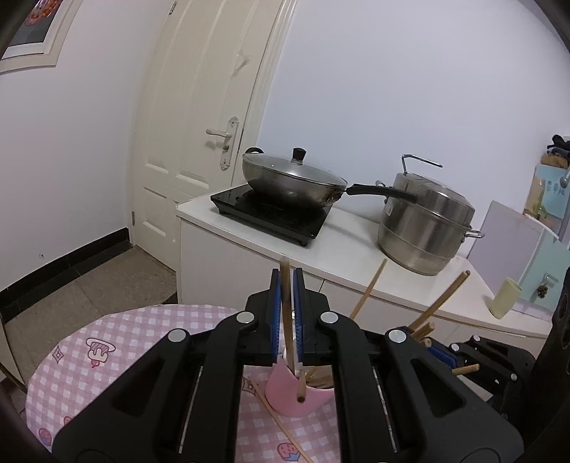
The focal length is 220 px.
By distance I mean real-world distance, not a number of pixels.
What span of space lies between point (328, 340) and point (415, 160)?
85.6 cm

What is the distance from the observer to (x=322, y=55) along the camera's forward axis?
0.71 metres

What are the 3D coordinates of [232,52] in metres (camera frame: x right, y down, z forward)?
(-0.263, -0.802, 0.806)

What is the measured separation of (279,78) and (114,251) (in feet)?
5.14

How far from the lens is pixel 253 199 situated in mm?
591

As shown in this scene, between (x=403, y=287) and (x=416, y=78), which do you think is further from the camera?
(x=416, y=78)

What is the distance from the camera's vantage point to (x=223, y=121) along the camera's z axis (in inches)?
36.33

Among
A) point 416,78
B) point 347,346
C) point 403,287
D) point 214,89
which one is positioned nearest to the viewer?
point 347,346

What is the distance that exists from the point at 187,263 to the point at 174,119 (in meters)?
0.88

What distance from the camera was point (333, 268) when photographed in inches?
17.78

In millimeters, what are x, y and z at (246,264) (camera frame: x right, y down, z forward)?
(-92, 101, 485)

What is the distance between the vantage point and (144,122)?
1.08 m

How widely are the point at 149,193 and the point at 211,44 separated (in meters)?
0.97

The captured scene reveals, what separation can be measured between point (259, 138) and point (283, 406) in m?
0.92

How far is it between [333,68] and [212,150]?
0.67m

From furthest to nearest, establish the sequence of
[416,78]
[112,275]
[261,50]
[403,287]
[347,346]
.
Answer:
[112,275]
[261,50]
[416,78]
[403,287]
[347,346]

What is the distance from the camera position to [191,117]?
0.97 metres

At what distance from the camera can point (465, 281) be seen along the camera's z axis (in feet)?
1.77

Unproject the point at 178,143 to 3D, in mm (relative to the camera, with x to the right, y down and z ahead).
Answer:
(-588, -411, 1040)

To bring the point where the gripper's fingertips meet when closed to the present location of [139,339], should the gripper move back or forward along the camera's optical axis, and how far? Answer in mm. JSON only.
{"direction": "forward", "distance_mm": 103}

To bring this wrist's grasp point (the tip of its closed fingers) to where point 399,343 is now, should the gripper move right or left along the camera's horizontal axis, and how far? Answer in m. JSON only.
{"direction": "right", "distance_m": 0.039}

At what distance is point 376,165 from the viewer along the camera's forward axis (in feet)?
2.58

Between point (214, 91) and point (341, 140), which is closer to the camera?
point (341, 140)

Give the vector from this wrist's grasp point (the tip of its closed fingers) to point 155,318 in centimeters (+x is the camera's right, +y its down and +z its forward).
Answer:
(-21.0, 12.4, 15.1)

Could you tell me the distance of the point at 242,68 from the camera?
818mm

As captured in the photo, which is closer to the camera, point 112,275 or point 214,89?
point 214,89

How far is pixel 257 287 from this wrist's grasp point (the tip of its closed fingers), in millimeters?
391
